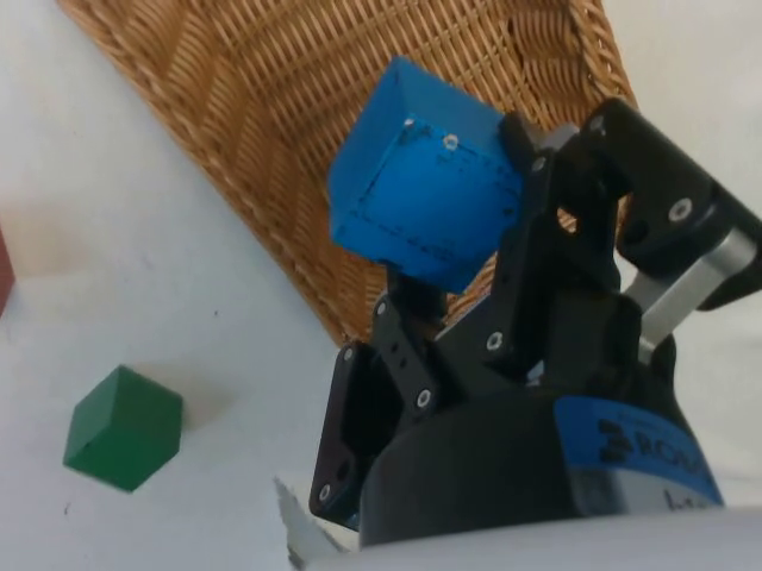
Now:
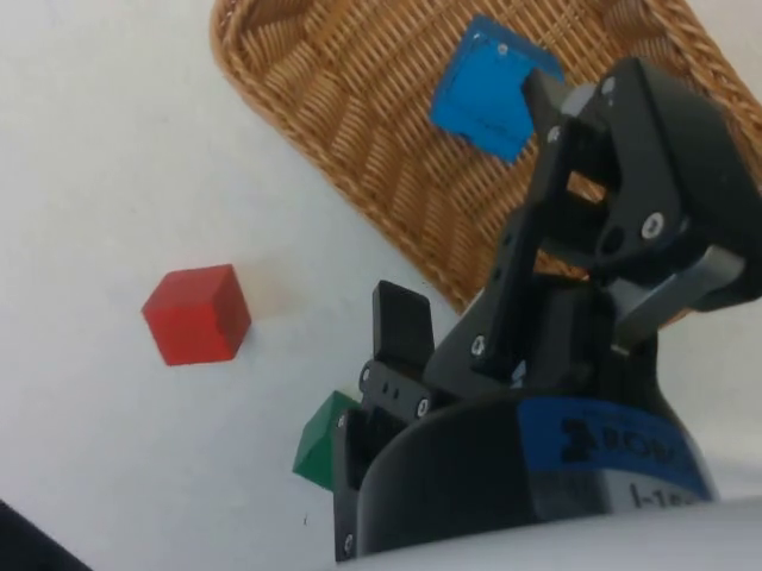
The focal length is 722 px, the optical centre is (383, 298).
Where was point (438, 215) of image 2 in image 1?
[285, 177]
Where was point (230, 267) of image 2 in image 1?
out of view
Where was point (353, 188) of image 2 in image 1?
[193, 135]
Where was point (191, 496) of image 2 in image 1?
out of view
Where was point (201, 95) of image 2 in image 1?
out of view
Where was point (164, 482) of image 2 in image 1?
out of view
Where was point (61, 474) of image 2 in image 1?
out of view
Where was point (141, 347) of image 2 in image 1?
out of view
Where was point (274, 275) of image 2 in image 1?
[52, 224]
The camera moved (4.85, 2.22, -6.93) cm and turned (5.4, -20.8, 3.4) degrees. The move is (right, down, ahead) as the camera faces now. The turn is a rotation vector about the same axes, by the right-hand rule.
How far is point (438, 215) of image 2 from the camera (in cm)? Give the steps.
Same point in image 1: (285, 177)
Lens distortion: small
Corrected for the turn = (285, 177) rotated by (-5.4, 20.8, -3.4) degrees = (545, 244)
Shift in x = 545 - 438 = 107 px
Pixels from centre = 545 - 383 = 162 px
Depth = (focal length × move right - pixels from centre × move ahead) / shift = (722 × 4.85 - 162 × (-6.93)) / 107 = (3501.7 - (-1122.66)) / 107 = 4624.36 / 107 = 43.2 cm
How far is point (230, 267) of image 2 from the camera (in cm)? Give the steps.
Same point in image 1: out of view, so can't triangulate
Depth by eye ≈ 50.3 cm
